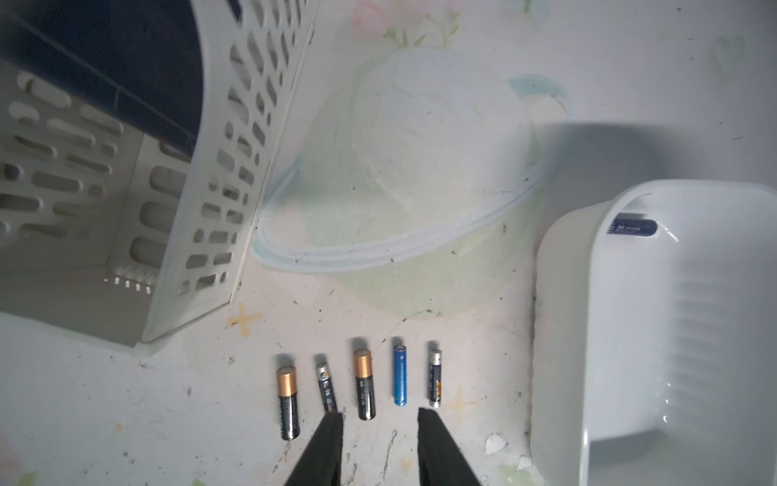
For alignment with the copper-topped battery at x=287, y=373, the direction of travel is left.
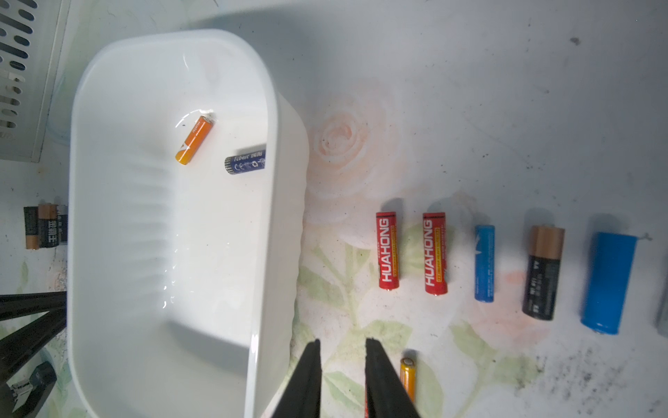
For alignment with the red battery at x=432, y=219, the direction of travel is right.
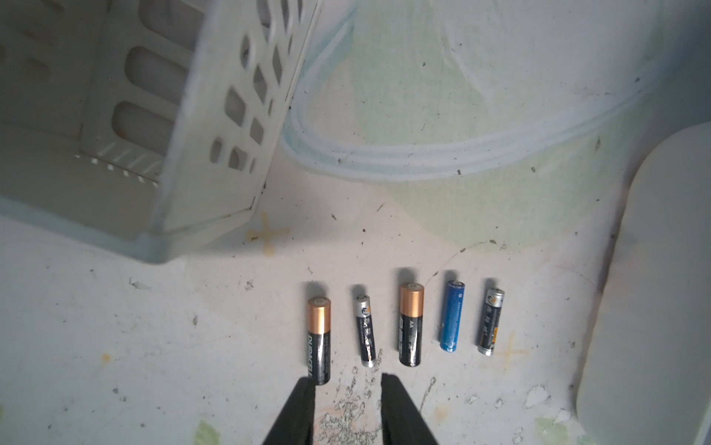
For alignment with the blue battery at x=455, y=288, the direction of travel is right.
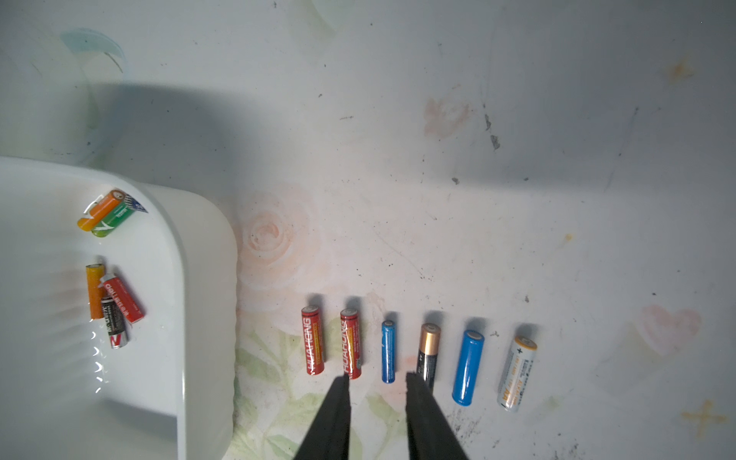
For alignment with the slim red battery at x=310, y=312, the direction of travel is left.
